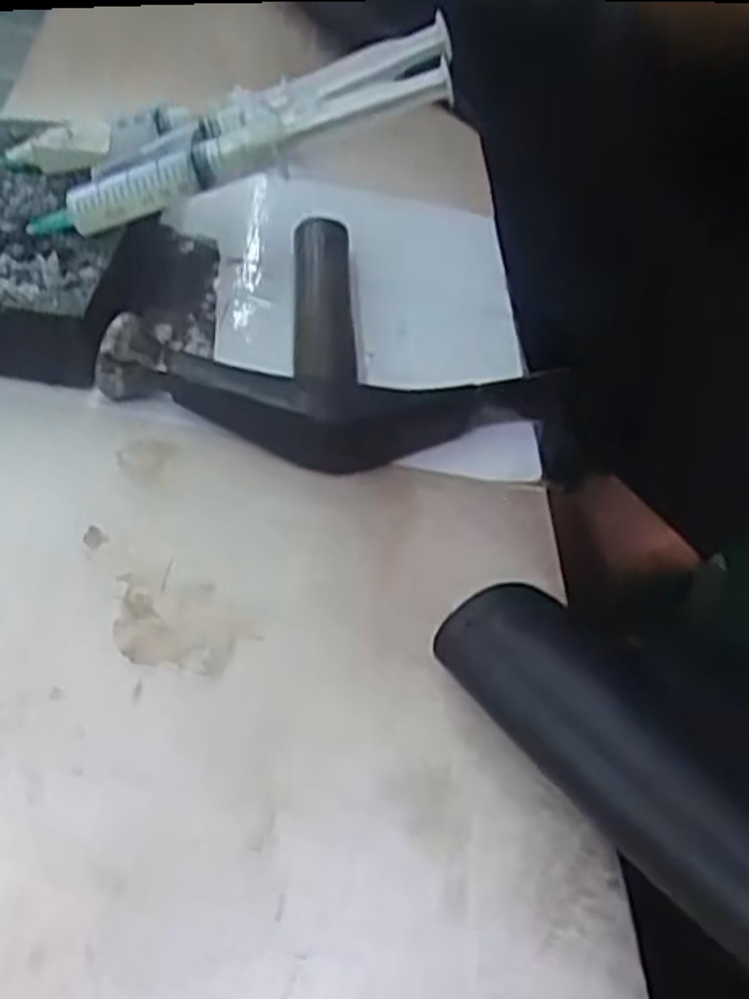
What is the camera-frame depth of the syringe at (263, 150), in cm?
32.1
